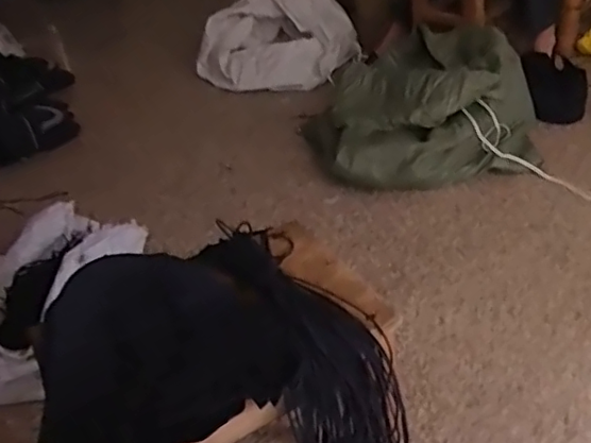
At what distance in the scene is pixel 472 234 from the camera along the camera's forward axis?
1.28m

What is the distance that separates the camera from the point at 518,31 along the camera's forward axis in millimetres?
1733

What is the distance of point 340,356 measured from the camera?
0.58 m

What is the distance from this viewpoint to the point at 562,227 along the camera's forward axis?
4.151 ft

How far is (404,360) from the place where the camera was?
3.487 feet

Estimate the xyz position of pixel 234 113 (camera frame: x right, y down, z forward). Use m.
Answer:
(-0.169, -0.301, 1.745)

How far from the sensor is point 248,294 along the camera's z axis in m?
0.63

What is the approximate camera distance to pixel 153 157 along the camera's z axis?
148.0cm

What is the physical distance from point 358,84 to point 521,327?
0.67m

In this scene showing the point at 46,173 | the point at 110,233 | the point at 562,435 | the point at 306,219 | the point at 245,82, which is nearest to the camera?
the point at 562,435

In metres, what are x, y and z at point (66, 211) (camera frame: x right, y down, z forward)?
(-0.454, -0.019, 1.267)

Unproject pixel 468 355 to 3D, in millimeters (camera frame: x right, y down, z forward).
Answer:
(294, 228, 1056)

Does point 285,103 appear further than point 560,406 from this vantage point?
Yes

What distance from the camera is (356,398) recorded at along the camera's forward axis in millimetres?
592

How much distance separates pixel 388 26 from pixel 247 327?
4.851ft

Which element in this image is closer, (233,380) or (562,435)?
(233,380)

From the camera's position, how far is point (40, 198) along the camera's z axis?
1481 millimetres

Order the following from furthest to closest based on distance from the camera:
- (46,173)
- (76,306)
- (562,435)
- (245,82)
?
1. (245,82)
2. (46,173)
3. (562,435)
4. (76,306)

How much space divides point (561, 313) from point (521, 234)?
0.716ft

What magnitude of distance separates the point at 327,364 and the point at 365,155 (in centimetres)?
88.9

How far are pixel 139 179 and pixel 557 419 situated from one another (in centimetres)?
102.0

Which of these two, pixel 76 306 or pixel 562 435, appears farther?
pixel 562 435

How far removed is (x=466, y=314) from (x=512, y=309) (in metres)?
0.09
